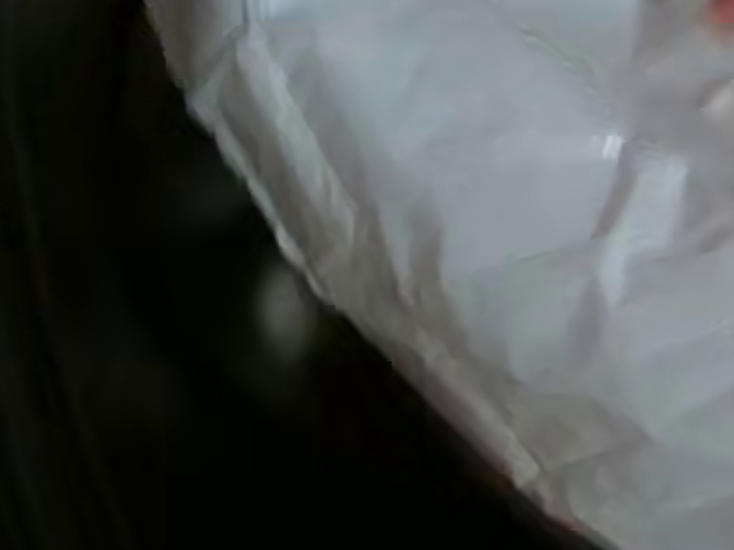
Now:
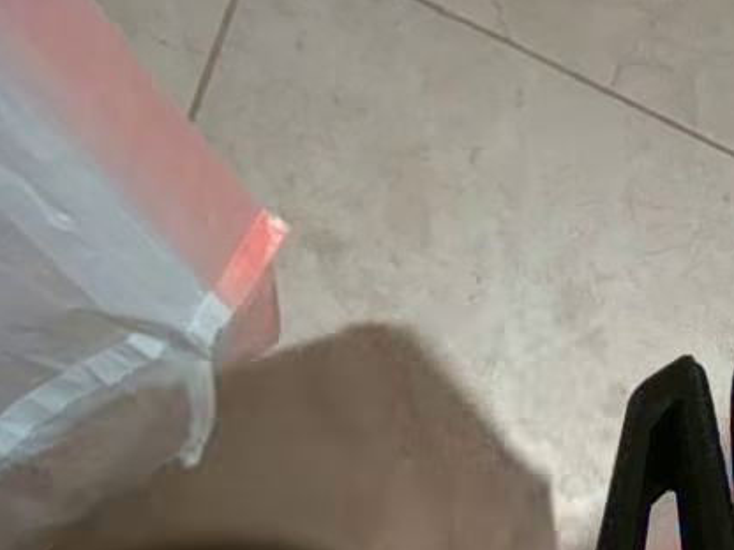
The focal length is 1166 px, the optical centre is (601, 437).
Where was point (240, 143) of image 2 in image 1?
out of view
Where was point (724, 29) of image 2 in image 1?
out of view
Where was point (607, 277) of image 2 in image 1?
out of view
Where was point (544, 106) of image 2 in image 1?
out of view
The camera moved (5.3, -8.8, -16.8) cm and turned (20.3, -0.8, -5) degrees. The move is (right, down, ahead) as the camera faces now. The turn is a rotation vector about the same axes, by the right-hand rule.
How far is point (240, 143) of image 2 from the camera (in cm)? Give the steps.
In image 1: out of view, so can't triangulate
Depth by eye ≈ 53.4 cm
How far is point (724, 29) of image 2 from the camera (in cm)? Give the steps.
In image 1: out of view, so can't triangulate
Depth by eye ≈ 72.4 cm
